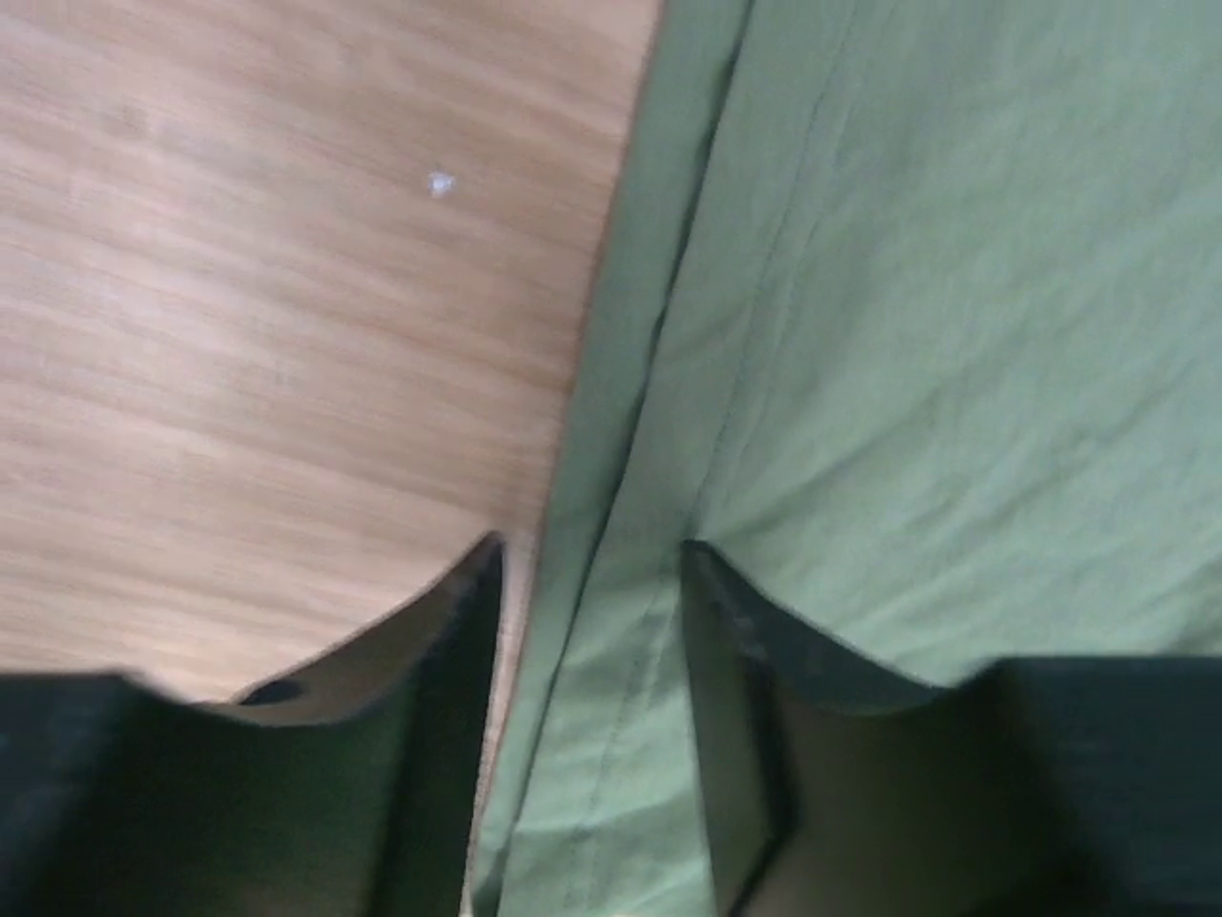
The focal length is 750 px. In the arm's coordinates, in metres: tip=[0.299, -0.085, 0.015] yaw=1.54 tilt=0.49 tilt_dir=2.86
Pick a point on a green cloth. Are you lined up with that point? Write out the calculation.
Green cloth: at (902, 362)
Going straight down, the gripper lands at: (592, 542)
Gap right in the image ≈ 0.061 m
Gap up in the image ≈ 0.036 m
Image right, in the arm's axes = (cos(yaw), sin(yaw)) = (cos(1.54), sin(1.54)) = (0.031, 1.000)
Image up, in the arm's axes = (-sin(yaw), cos(yaw)) = (-1.000, 0.031)
Move = gap right × image right + gap up × image up = 0.061 × (0.031, 1.000) + 0.036 × (-1.000, 0.031) = (-0.034, 0.062) m
Target = tip + move = (0.299, -0.085) + (-0.034, 0.062) = (0.265, -0.023) m
Distance to move = √((-0.034)² + 0.062²) = 0.071 m
Lined up (within 0.02 m)? 0.071 ≥ 0.02, so no
